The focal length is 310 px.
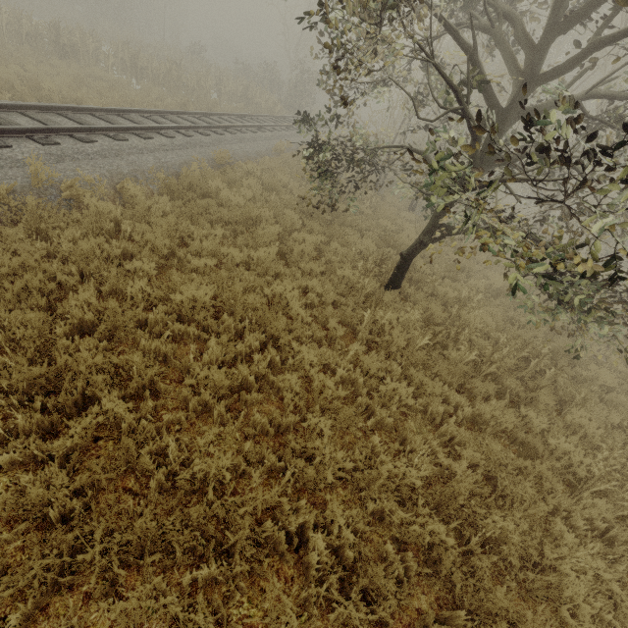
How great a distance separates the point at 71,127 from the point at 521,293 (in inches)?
559

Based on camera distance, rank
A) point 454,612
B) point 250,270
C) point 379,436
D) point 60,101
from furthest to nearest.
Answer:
point 60,101 → point 250,270 → point 379,436 → point 454,612

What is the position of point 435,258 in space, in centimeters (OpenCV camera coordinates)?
(421, -193, 1091)

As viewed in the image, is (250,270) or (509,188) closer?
(509,188)

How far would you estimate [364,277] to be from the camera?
7.04 metres

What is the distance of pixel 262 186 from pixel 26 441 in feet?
33.3

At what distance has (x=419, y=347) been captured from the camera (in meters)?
6.25

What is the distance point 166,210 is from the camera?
7.50 meters

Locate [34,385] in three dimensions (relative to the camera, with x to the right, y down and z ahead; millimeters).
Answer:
(-3089, 787, 3475)

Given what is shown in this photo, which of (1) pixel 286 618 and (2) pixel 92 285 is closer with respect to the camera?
(1) pixel 286 618

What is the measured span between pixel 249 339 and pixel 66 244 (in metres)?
3.55

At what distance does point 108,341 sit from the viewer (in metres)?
4.54

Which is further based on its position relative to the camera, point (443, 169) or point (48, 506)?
point (443, 169)

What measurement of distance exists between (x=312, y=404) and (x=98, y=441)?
272 cm

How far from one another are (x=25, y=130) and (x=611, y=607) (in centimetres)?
1308

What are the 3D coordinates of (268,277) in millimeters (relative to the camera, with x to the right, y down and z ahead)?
(-980, -791, 6746)

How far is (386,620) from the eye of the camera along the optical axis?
2.92m

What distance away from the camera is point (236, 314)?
5.41 meters

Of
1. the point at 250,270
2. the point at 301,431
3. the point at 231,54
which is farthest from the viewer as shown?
the point at 231,54

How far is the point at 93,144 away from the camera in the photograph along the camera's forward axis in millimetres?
8148

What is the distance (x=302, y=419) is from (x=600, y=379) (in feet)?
24.5

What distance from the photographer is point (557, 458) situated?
514 cm
